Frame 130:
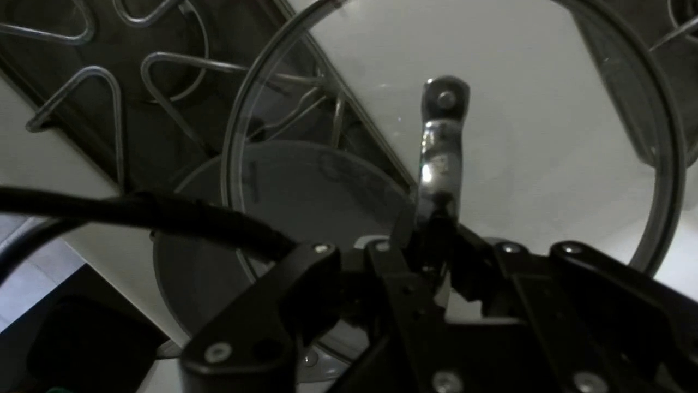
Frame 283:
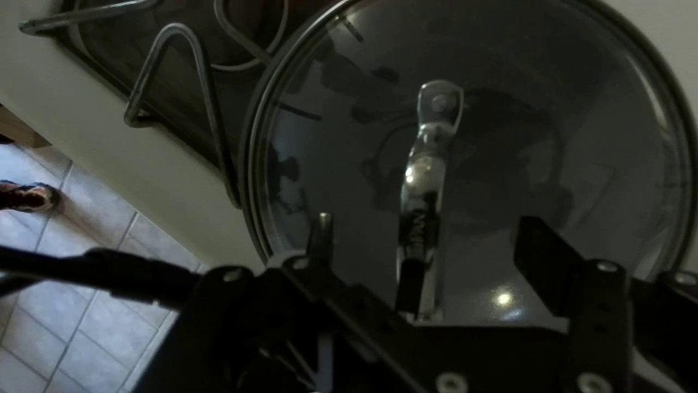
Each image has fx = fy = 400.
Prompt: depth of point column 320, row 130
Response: 0.204 metres

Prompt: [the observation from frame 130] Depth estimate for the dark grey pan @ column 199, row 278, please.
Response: 0.301 metres

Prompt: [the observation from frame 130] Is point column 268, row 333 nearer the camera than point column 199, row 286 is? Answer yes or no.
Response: yes

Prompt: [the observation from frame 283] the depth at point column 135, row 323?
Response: 1.647 metres

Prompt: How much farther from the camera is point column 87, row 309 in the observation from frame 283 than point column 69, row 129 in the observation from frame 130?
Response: 1.341 metres

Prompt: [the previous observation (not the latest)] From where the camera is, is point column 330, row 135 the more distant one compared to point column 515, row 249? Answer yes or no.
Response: yes

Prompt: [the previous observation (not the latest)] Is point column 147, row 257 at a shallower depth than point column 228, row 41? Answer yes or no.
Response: no

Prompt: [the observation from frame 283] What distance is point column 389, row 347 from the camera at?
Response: 0.080 metres

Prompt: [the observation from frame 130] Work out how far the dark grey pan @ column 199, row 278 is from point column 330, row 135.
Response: 0.154 metres

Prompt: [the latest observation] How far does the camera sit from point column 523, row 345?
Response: 0.088 metres

